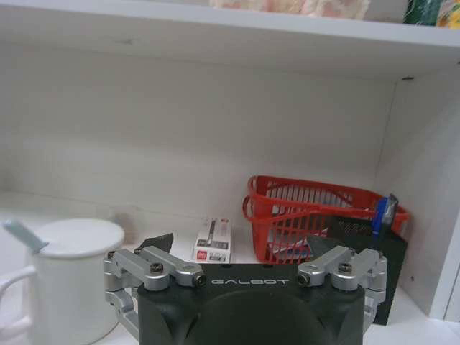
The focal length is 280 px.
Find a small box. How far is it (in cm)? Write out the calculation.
Location: (213, 241)
Opposite edges: (195, 241), (231, 241)
Span in the image = 231 - 195 = 36 px
Physical span ≈ 5.9 cm
Distance from the camera = focal length * physical span / span in the image = 280 * 5.9 / 36 = 45.9 cm
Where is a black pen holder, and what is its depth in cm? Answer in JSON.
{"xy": [392, 260], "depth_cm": 32.3}
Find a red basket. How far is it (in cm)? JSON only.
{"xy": [316, 216], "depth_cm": 40.9}
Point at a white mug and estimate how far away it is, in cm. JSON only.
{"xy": [72, 276], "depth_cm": 24.3}
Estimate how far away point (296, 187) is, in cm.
58.0
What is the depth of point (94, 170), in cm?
62.3
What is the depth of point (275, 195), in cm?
58.3
